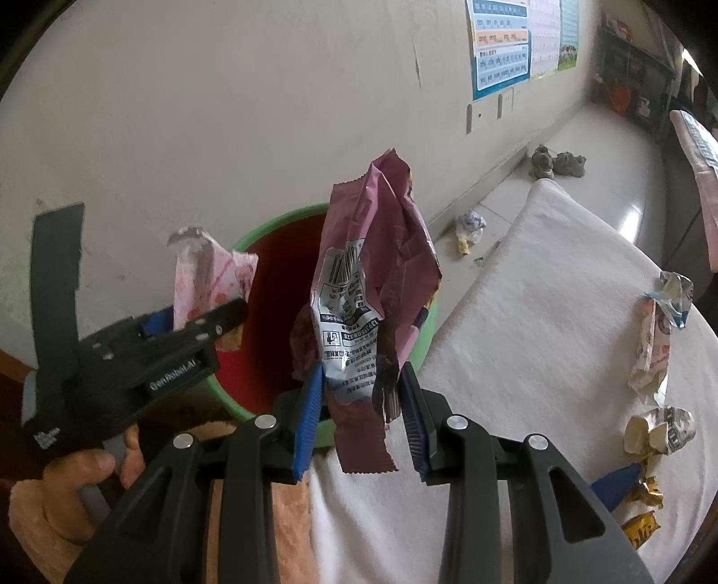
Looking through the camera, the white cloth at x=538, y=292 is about 22.3 cm away.
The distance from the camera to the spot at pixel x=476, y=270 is 74.0 cm.
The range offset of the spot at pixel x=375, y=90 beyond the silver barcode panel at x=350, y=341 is 24.1 cm.
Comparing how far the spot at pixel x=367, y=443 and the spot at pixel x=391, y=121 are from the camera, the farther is the spot at pixel x=391, y=121.
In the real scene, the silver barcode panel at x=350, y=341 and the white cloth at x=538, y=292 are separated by 20.7 cm, point to point.
